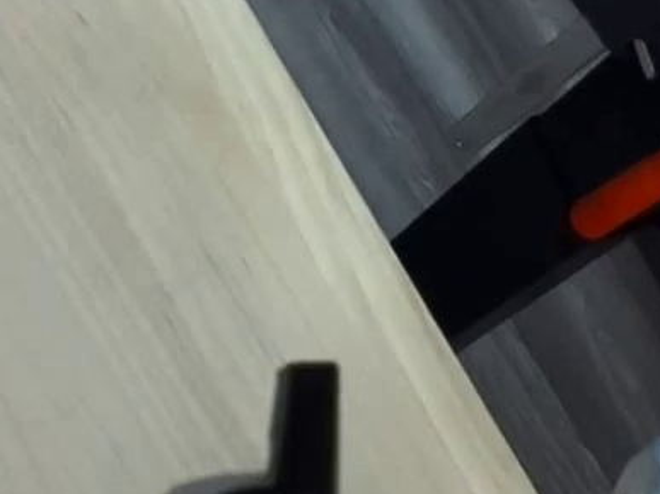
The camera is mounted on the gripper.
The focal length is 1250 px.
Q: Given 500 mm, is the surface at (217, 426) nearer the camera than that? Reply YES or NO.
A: YES
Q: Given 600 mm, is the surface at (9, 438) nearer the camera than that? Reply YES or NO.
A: YES
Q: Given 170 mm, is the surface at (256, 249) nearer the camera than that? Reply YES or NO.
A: NO
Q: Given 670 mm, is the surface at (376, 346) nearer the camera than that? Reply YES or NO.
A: YES
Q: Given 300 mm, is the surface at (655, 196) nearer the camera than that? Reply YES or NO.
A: NO
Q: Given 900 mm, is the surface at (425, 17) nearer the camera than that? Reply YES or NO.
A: NO
